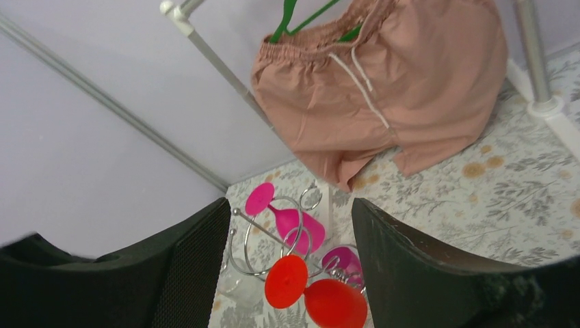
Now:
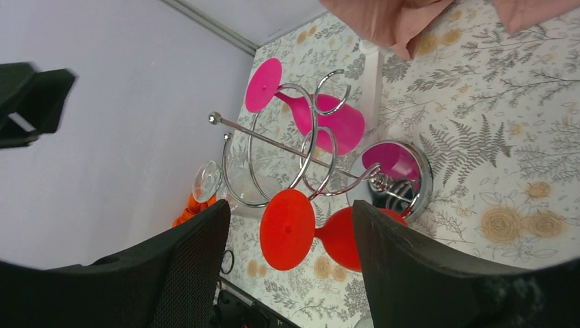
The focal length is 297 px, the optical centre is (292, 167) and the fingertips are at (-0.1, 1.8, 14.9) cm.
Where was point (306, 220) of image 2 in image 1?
[300, 277]
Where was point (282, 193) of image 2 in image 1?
[282, 260]
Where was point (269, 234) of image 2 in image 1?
[272, 285]
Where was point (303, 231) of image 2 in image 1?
[297, 285]
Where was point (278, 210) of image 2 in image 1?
[280, 269]
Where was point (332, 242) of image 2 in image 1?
[314, 300]
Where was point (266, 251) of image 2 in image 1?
[269, 300]
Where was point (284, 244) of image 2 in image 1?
[283, 293]
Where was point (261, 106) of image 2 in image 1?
[257, 212]
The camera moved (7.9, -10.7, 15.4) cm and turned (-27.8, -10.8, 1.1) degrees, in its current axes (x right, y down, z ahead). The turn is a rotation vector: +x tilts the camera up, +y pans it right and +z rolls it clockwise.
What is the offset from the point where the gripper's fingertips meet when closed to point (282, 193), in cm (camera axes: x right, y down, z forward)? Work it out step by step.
In image 1: (282, 260)
Lens distortion: small
Corrected for the turn = (282, 260) rotated by (27.8, 10.8, -1.1) degrees = (339, 112)
Disparity in y = 112 − 193 = -81 px
Pixels from centre = 112 − 167 = -55 px
Depth = (focal length × move down − pixels from centre × move ahead) / disparity = (297 × (-10.7) − (-55) × 15.4) / (-81) = (-3177.9 − (-847)) / (-81) = -2330.9 / (-81) = 28.8 cm
Right of the camera = (x − centre x) × depth / focal length = (282 − 292) × 28.8 / 297 = -1.0 cm
Down from the camera = (y − centre y) × depth / focal length = (193 − 167) × 28.8 / 297 = 2.5 cm
From the fingertips = (right, down, depth) − fingertips = (-1.0, 2.5, 28.8) − (-0.1, 1.8, 14.9) = (-0.9, 0.7, 13.9) cm
Is that point where the fingertips would close? no
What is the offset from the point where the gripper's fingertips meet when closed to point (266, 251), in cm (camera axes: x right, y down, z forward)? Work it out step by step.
In image 1: (269, 300)
Lens distortion: small
Corrected for the turn = (269, 300) rotated by (27.8, 10.8, -1.1) degrees = (327, 148)
Disparity in y = 148 − 251 = -103 px
Pixels from centre = 148 − 167 = -19 px
Depth = (focal length × move down − pixels from centre × move ahead) / disparity = (297 × (-10.7) − (-19) × 15.4) / (-103) = (-3177.9 − (-292.6)) / (-103) = -2885.3 / (-103) = 28.0 cm
Right of the camera = (x − centre x) × depth / focal length = (266 − 292) × 28.0 / 297 = -2.5 cm
Down from the camera = (y − centre y) × depth / focal length = (251 − 167) × 28.0 / 297 = 7.9 cm
From the fingertips = (right, down, depth) − fingertips = (-2.5, 7.9, 28.0) − (-0.1, 1.8, 14.9) = (-2.4, 6.1, 13.1) cm
Is that point where the fingertips would close? no
